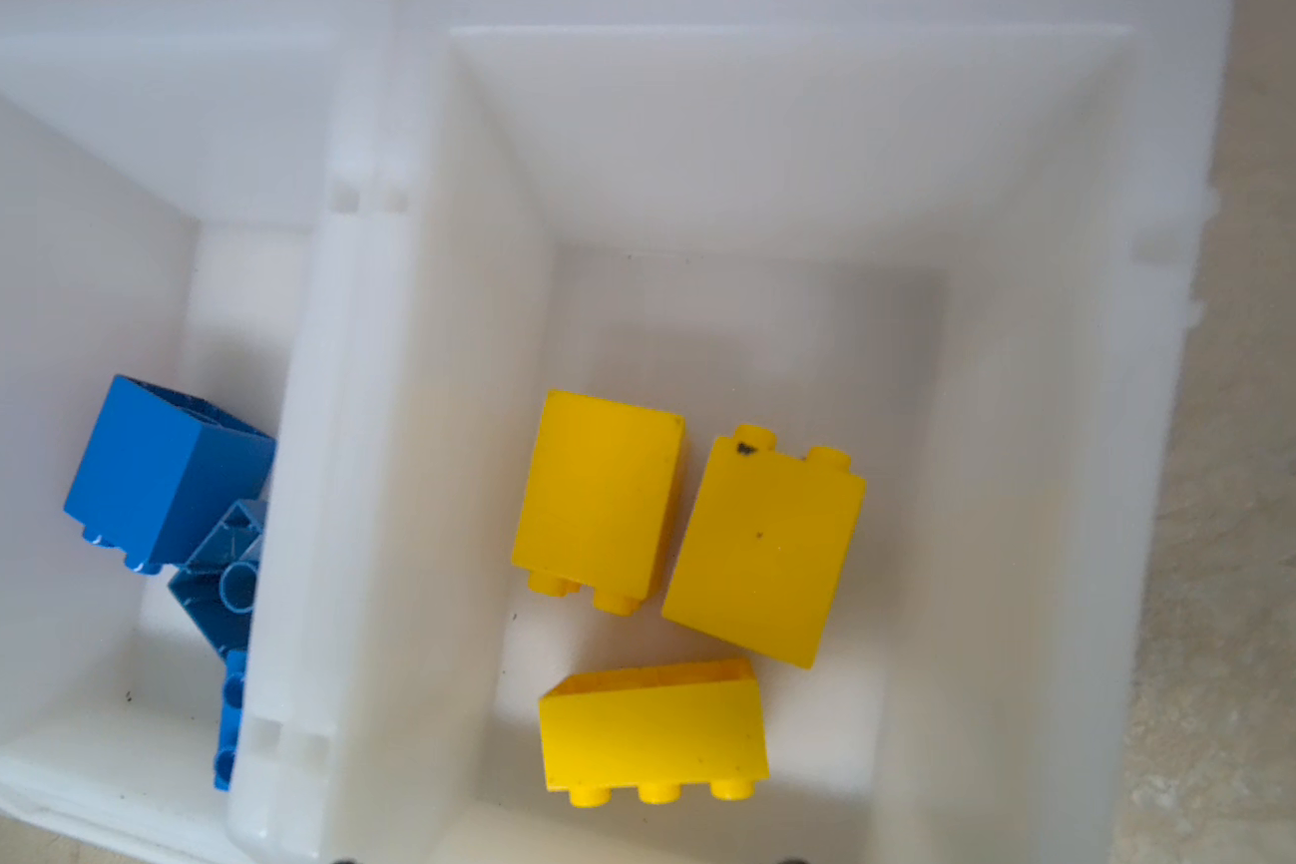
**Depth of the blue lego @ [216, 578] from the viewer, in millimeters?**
189 millimeters

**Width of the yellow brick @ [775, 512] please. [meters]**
0.032 meters

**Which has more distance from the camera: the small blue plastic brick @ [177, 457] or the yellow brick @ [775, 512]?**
the small blue plastic brick

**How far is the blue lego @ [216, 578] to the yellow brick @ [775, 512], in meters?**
0.151 meters

